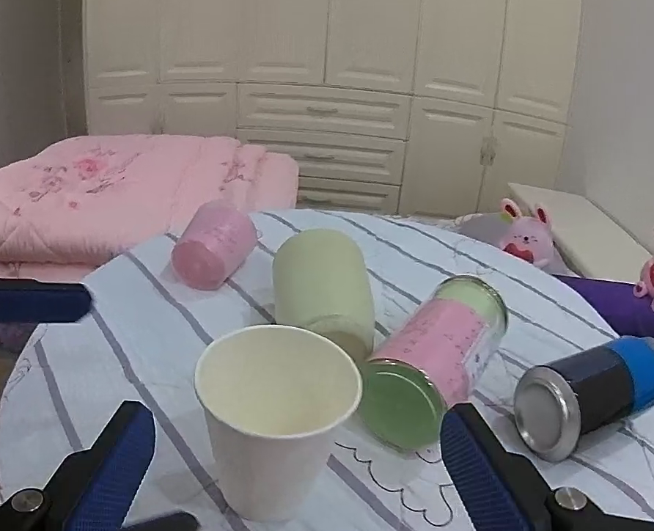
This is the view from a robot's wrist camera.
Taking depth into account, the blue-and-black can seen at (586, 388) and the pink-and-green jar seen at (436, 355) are 0.10 metres apart.
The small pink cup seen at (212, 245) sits 0.39 metres from the camera.
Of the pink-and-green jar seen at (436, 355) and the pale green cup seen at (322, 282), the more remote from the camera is the pale green cup.
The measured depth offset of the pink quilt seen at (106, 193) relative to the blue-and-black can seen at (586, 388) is 0.79 metres.
